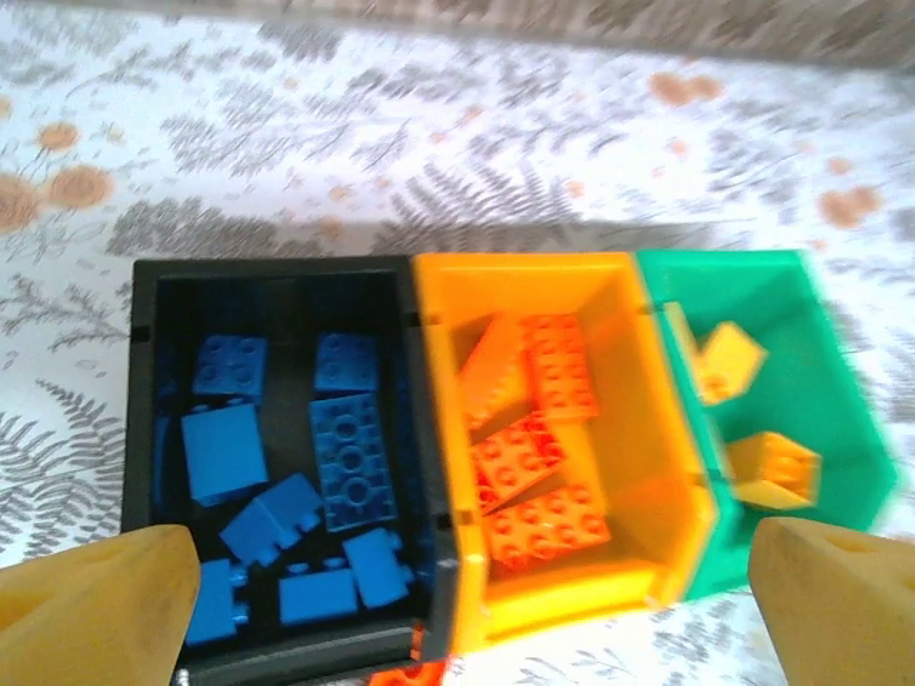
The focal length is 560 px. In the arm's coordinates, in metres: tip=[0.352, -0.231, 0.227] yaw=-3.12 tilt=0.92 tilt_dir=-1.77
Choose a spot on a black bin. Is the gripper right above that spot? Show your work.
Black bin: at (143, 386)
Spot straight below the gripper: (363, 584)
Offset right in the picture ≈ -0.094 m
Offset up in the picture ≈ 0.068 m
Picture right, in the arm's axes = (cos(yaw), sin(yaw)) = (cos(-3.12), sin(-3.12)) = (-1.000, -0.022)
Picture up, in the arm's axes = (-sin(yaw), cos(yaw)) = (0.022, -1.000)
Move = offset right × picture right + offset up × picture up = -0.094 × (-1.000, -0.022) + 0.068 × (0.022, -1.000) = (0.095, -0.066) m
Target = tip + move = (0.352, -0.231) + (0.095, -0.066) = (0.447, -0.297) m
Distance to move = √(0.095² + (-0.066)²) = 0.116 m
Lined up (within 0.02 m)? 0.116 ≥ 0.02, so no
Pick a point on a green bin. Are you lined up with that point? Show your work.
Green bin: at (844, 415)
Spot straight below the gripper: (363, 584)
Offset right in the picture ≈ 0.258 m
Offset up in the picture ≈ 0.086 m
Picture right, in the arm's axes = (cos(yaw), sin(yaw)) = (cos(-3.12), sin(-3.12)) = (-1.000, -0.022)
Picture up, in the arm's axes = (-sin(yaw), cos(yaw)) = (0.022, -1.000)
Move = offset right × picture right + offset up × picture up = 0.258 × (-1.000, -0.022) + 0.086 × (0.022, -1.000) = (-0.256, -0.092) m
Target = tip + move = (0.352, -0.231) + (-0.256, -0.092) = (0.096, -0.323) m
Distance to move = √((-0.256)² + (-0.092)²) = 0.272 m
Lined up (within 0.02 m)? 0.272 ≥ 0.02, so no
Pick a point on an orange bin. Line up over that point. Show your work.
Orange bin: at (644, 415)
Spot straight below the gripper: (363, 584)
Offset right in the picture ≈ 0.135 m
Offset up in the picture ≈ 0.079 m
Picture right, in the arm's axes = (cos(yaw), sin(yaw)) = (cos(-3.12), sin(-3.12)) = (-1.000, -0.022)
Picture up, in the arm's axes = (-sin(yaw), cos(yaw)) = (0.022, -1.000)
Move = offset right × picture right + offset up × picture up = 0.135 × (-1.000, -0.022) + 0.079 × (0.022, -1.000) = (-0.133, -0.082) m
Target = tip + move = (0.352, -0.231) + (-0.133, -0.082) = (0.219, -0.313) m
Distance to move = √((-0.133)² + (-0.082)²) = 0.156 m
Lined up already (within 0.02 m)? 0.156 ≥ 0.02, so no
